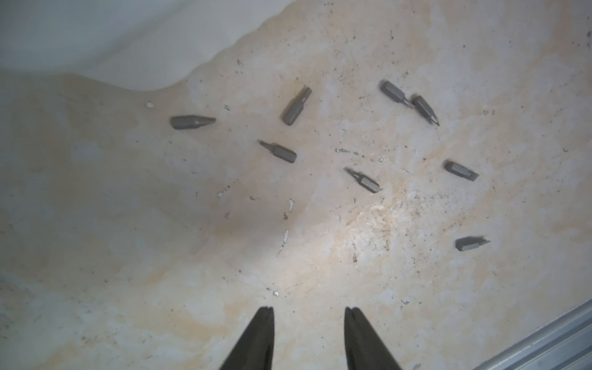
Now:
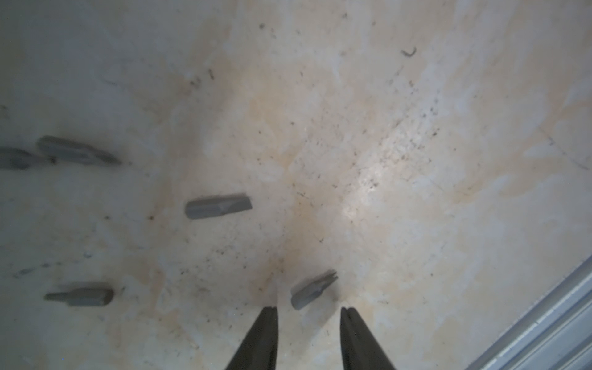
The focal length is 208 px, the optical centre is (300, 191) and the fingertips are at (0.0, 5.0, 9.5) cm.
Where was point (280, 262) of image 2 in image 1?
[462, 219]
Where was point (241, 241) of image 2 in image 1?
[454, 196]
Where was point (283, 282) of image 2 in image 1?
[457, 232]
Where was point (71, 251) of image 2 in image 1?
[374, 153]
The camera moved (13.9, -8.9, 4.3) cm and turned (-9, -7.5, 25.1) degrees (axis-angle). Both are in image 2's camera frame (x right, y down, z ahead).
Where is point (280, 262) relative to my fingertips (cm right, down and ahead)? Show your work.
In image 1: (462, 219)
Lens distortion: small
Corrected for the turn = (462, 219) rotated by (9, 7.5, -25.1) degrees = (503, 101)
Parallax in x = 503 - 280 = 223 px
Pixels from centre = 503 - 300 = 203 px
Depth = (focal length * move right - pixels from centre * move ahead) / parallax = (208 * 13.9 - 203 * 4.3) / 223 = (2891.2 - 872.9) / 223 = 2018.3 / 223 = 9.1 cm
Right of the camera ≈ -0.9 cm
Down from the camera ≈ 2.9 cm
Offset = (right, down, depth) - fingertips = (-0.9, 2.9, 9.1) - (0.0, 5.0, 9.5) = (-0.9, -2.1, -0.4) cm
Between the fingers? no
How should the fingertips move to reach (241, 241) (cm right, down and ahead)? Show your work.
In image 1: (454, 196)
Lens distortion: small
Corrected for the turn = (454, 196) rotated by (9, 7.5, -25.1) degrees = (485, 80)
Parallax in x = 485 - 241 = 244 px
Pixels from centre = 485 - 300 = 185 px
Depth = (focal length * move right - pixels from centre * move ahead) / parallax = (208 * 13.9 - 185 * 4.3) / 244 = (2891.2 - 795.5) / 244 = 2095.7 / 244 = 8.6 cm
Right of the camera ≈ -2.4 cm
Down from the camera ≈ 1.9 cm
Offset = (right, down, depth) - fingertips = (-2.4, 1.9, 8.6) - (0.0, 5.0, 9.5) = (-2.4, -3.1, -0.9) cm
Between the fingers? no
